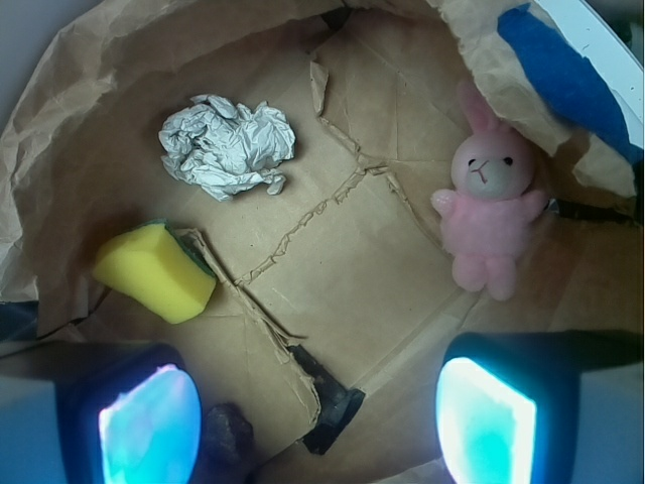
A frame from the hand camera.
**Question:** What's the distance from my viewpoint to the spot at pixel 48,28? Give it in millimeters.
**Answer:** 111 millimeters.

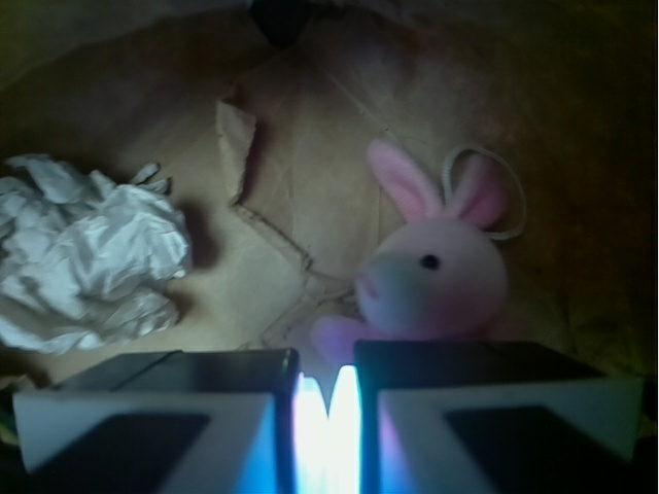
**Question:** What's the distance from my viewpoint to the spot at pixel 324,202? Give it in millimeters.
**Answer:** 112 millimeters.

